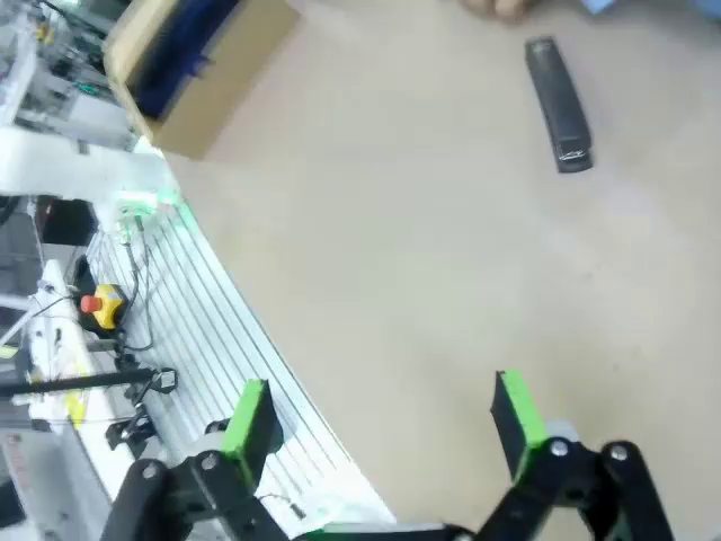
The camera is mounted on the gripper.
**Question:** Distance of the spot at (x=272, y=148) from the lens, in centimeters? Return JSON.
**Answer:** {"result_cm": 45.5}

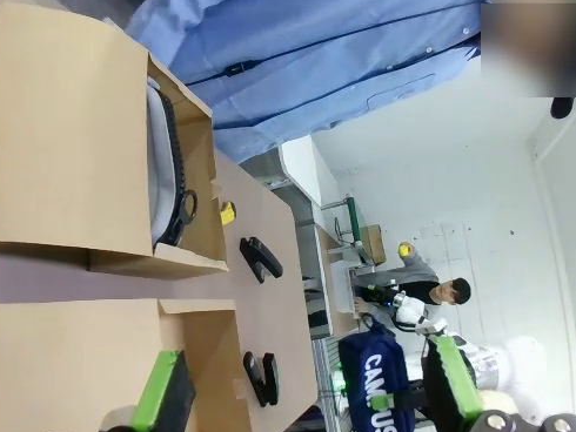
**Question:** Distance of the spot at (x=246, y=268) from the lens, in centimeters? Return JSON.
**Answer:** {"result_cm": 84.3}

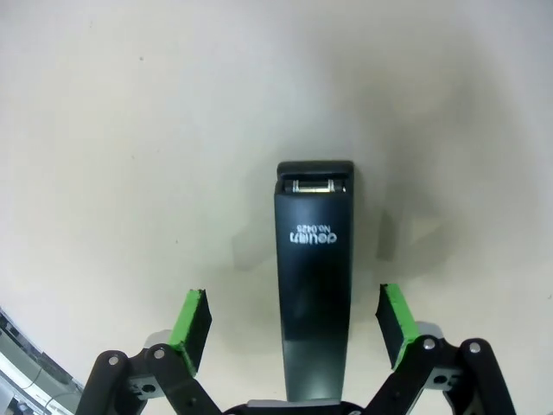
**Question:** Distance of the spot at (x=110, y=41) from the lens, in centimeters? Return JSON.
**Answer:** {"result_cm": 12.1}

